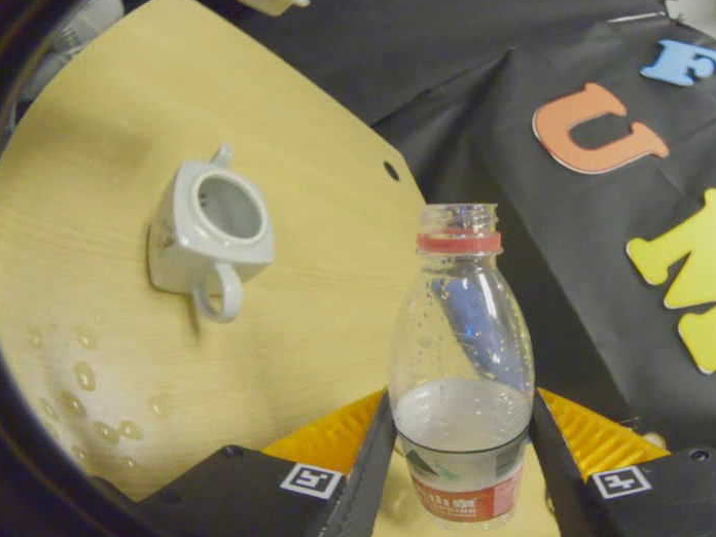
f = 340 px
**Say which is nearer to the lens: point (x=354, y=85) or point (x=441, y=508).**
Point (x=441, y=508)

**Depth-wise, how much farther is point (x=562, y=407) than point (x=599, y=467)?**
1.6 inches

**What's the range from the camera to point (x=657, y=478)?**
1.7 inches

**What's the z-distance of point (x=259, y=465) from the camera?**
3.2 inches

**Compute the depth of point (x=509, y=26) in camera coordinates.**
26.2 inches

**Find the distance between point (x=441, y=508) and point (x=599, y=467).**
3.5 inches

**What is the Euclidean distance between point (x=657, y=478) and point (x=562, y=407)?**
2.4 inches

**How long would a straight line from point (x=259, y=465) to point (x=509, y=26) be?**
43.9 inches

